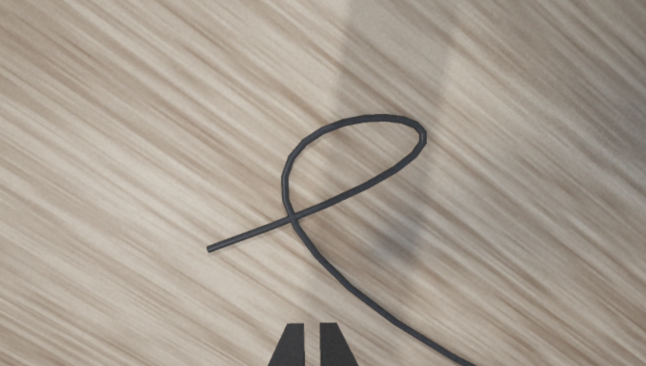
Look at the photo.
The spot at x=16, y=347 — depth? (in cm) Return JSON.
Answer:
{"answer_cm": 21.2}
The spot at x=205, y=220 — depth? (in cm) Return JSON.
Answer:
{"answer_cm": 20.1}
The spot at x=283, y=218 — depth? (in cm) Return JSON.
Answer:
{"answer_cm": 20.0}
